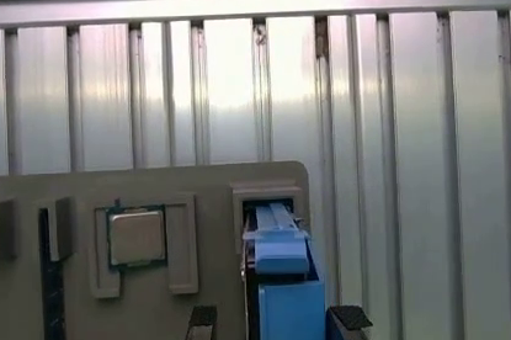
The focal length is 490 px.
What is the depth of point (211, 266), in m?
0.301
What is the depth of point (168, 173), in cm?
30.4
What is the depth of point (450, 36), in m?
0.321
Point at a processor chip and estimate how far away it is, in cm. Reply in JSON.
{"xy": [137, 235], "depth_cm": 29.3}
